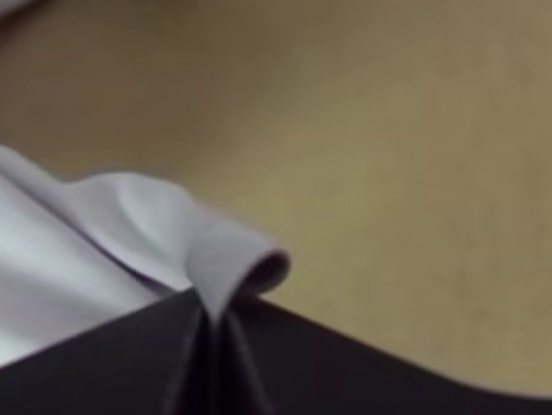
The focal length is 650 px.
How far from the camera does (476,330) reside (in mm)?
307

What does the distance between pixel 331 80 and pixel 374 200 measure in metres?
0.065

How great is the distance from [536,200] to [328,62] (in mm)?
134

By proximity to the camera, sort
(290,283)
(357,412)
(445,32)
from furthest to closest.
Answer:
(445,32)
(290,283)
(357,412)

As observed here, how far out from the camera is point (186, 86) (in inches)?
12.36

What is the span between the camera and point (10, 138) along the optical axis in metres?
0.297

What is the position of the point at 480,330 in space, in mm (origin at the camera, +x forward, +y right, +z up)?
(307, 102, -63)

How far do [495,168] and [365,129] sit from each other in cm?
7.4

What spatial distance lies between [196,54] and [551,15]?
0.702 ft

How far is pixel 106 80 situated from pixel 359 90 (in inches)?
5.06

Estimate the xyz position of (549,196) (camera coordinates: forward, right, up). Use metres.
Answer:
(0.327, 0.148, 0.003)

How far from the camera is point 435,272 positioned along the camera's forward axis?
31.1cm

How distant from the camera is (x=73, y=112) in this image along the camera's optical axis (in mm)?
304

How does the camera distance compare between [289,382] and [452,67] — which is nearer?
[289,382]

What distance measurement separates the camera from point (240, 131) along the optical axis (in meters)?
0.313

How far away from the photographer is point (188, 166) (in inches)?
12.05

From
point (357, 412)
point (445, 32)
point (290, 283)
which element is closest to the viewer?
point (357, 412)

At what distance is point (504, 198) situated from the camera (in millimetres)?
323

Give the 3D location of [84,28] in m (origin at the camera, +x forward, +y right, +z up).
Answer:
(0.314, -0.099, 0.092)

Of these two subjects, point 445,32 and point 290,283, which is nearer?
point 290,283

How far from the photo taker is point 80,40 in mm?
312

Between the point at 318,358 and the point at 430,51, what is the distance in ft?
0.972

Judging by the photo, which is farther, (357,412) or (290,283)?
(290,283)
